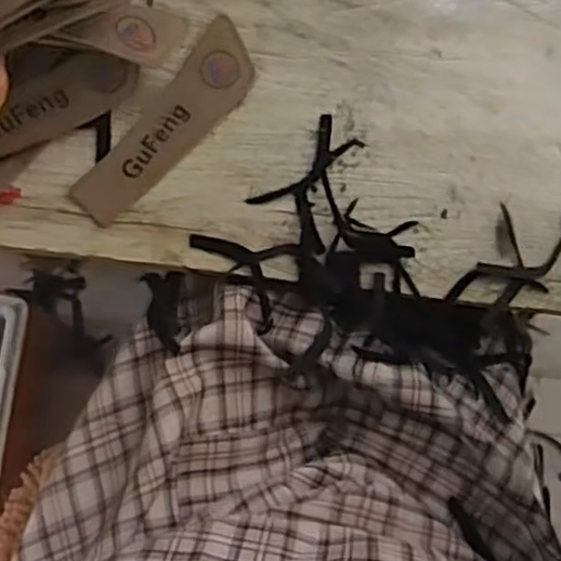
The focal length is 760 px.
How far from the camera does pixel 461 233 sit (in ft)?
1.69

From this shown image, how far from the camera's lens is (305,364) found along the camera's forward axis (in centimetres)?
51.7

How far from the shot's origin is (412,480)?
53.0 centimetres

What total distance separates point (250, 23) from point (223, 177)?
10.8 centimetres

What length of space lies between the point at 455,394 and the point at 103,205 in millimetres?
277

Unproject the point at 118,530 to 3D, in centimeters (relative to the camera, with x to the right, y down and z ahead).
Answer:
(-9.8, 15.0, 44.5)

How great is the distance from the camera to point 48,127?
1.600 feet

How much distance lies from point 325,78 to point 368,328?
0.17 metres

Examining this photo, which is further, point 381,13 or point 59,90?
point 381,13

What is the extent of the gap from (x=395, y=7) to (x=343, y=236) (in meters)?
0.16

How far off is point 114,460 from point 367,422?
0.18m

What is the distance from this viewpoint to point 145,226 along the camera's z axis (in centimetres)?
49.8

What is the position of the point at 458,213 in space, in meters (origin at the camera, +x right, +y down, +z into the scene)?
(0.118, -0.044, 0.517)

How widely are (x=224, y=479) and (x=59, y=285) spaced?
1.921ft

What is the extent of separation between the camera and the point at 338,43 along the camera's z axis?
0.53 meters

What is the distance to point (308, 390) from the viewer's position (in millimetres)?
527

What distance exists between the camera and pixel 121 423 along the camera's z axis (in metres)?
0.50

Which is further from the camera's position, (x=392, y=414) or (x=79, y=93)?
(x=392, y=414)

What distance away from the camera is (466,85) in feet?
1.74

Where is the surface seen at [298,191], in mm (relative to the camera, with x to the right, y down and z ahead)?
(12, -59, 510)
